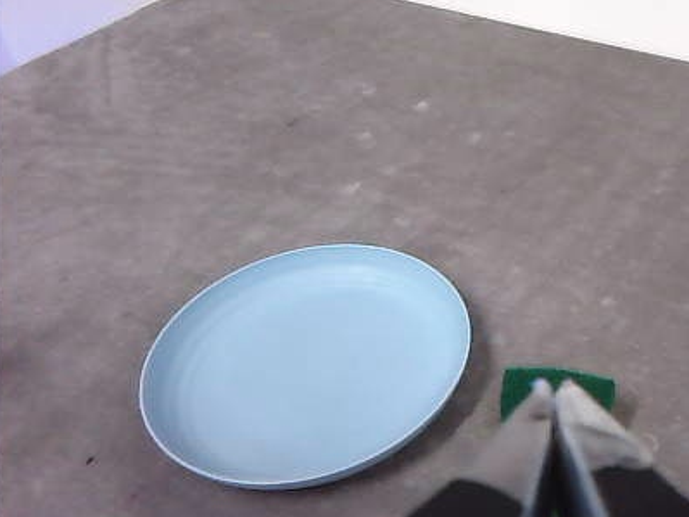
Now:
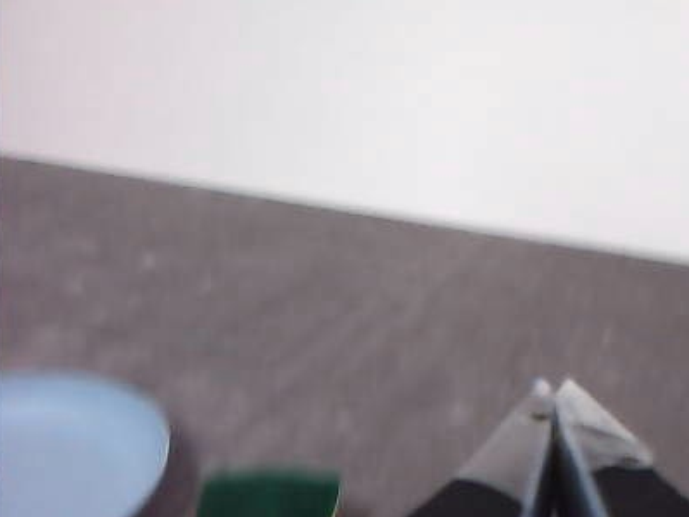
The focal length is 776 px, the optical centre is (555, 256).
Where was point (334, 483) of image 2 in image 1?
[613, 388]
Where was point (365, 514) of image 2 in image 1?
[634, 403]
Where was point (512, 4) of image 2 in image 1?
out of view
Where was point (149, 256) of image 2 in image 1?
[421, 101]
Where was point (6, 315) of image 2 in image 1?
[315, 166]
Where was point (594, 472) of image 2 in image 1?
on the gripper
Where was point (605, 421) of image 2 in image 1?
on the gripper
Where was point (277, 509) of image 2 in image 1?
hidden
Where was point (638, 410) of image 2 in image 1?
out of view
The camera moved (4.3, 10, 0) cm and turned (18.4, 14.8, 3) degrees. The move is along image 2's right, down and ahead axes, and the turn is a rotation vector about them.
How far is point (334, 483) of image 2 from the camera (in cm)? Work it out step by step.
Same point in image 1: (613, 388)
Lens distortion: small
Without the rotation = (613, 388) rotated by (-18.4, -14.8, -3) degrees = (419, 677)
Disparity in y = 677 - 483 = 194 px
Pixels from centre = 677 - 256 = 421 px
Depth = (focal length * move down - pixels from centre * move ahead) / disparity = (776 * 10 - 421 * 0) / 194 = (7760 - 0) / 194 = 7760 / 194 = 40.0 cm
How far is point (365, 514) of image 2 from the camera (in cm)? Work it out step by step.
Same point in image 1: (634, 403)
Lens distortion: small
Without the rotation = (634, 403) rotated by (-18.4, -14.8, -3) degrees = (444, 692)
Disparity in y = 692 - 514 = 178 px
Pixels from centre = 692 - 256 = 436 px
Depth = (focal length * move down - pixels from centre * move ahead) / disparity = (776 * 10 - 436 * 0) / 178 = (7760 - 0) / 178 = 7760 / 178 = 43.6 cm
